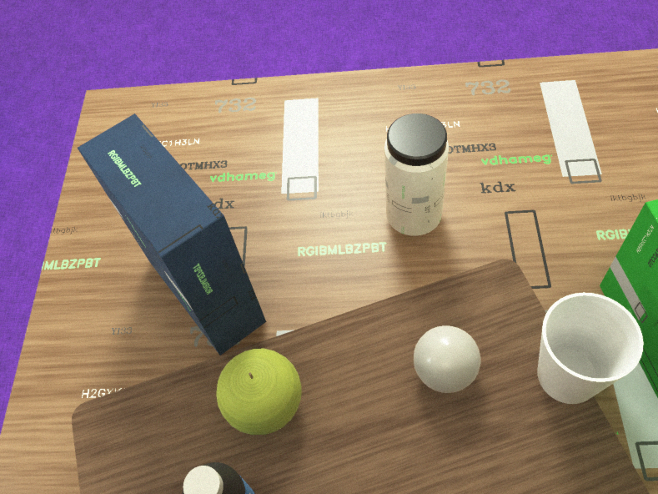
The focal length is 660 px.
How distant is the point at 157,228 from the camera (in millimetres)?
560

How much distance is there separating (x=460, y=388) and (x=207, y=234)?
29.0 cm

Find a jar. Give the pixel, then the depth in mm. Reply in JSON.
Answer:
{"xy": [415, 173], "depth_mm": 678}

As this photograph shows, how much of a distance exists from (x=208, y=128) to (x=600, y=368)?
57.3 cm

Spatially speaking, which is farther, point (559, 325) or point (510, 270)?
point (510, 270)

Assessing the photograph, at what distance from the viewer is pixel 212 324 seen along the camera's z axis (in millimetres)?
670

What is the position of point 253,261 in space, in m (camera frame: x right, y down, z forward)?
(-0.090, 0.017, 0.788)

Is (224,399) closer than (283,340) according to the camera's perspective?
Yes

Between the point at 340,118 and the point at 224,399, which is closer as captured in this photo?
the point at 224,399

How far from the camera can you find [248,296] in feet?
2.228

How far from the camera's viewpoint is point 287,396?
632 millimetres

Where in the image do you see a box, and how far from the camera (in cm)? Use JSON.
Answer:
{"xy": [177, 230], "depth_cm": 55.7}

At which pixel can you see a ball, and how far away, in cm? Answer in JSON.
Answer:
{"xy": [447, 359], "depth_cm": 63.5}

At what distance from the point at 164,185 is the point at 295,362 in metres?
0.247

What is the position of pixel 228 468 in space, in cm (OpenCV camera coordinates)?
(-8.7, 19.2, 57.4)

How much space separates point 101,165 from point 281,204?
0.271 metres

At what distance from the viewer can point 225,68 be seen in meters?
2.281

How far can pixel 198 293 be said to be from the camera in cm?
61.6

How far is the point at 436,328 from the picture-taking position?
66.4 cm

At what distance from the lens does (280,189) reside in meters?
0.840

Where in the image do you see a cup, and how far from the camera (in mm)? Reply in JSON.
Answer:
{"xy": [586, 346], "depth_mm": 675}
